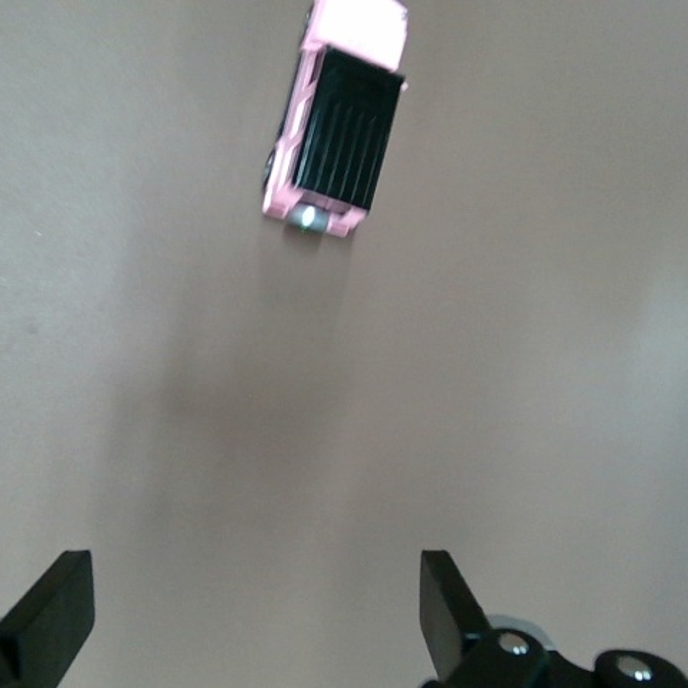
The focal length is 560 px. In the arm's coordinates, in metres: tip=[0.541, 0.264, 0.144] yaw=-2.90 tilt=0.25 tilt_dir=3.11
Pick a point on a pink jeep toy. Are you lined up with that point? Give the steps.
Pink jeep toy: pixel (324, 164)
Spot straight below the gripper: (209, 422)
Error right in the picture ≈ 0.058 m
Error up in the picture ≈ 0.134 m
Picture right, in the arm's axes = (cos(yaw), sin(yaw)) = (cos(-2.90), sin(-2.90)) = (-0.971, -0.239)
Picture up, in the arm's axes = (-sin(yaw), cos(yaw)) = (0.239, -0.971)
Move = error right × picture right + error up × picture up = 0.058 × (-0.971, -0.239) + 0.134 × (0.239, -0.971) = (-0.024, -0.144) m
Target = tip + move = (0.541, 0.264) + (-0.024, -0.144) = (0.517, 0.120) m
Distance to move = √((-0.024)² + (-0.144)²) = 0.146 m
Lined up (within 0.02 m)? 0.146 ≥ 0.02, so no
